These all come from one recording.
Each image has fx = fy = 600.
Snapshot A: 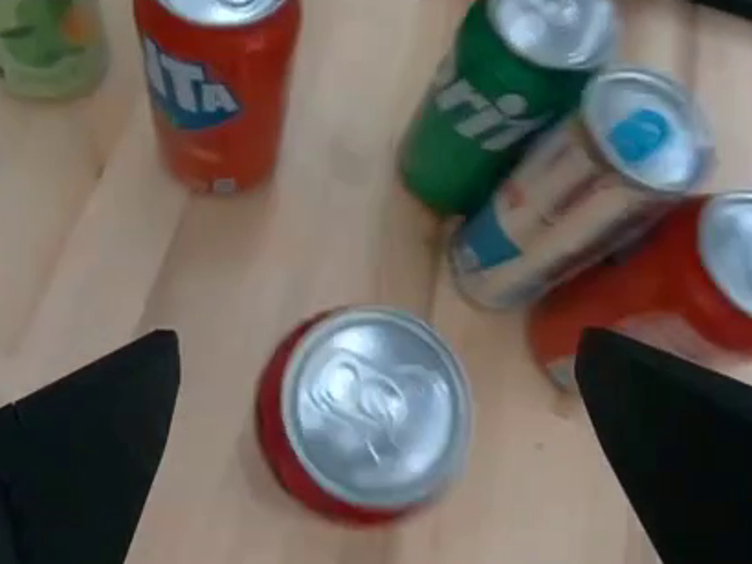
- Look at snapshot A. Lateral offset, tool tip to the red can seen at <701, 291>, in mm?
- right 119 millimetres
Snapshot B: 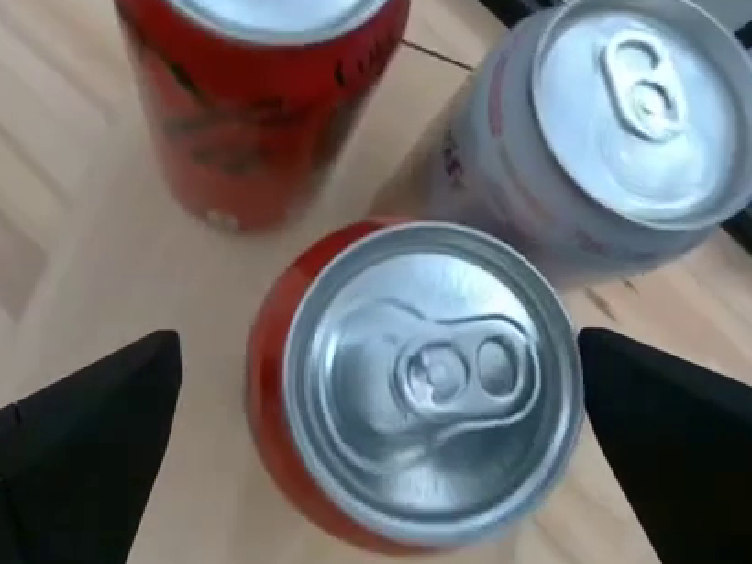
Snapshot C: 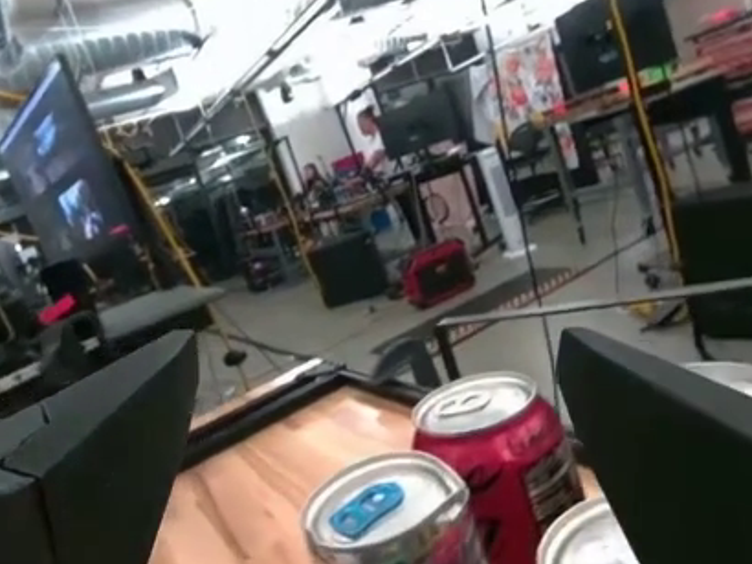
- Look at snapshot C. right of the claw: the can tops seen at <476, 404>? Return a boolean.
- true
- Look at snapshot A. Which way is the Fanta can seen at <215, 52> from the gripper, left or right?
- left
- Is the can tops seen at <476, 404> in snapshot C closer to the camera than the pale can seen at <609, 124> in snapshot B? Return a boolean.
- false
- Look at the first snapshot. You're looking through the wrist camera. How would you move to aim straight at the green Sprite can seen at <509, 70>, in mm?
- right 59 millimetres; up 39 millimetres
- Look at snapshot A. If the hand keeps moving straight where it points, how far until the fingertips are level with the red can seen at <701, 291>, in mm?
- approx. 92 millimetres
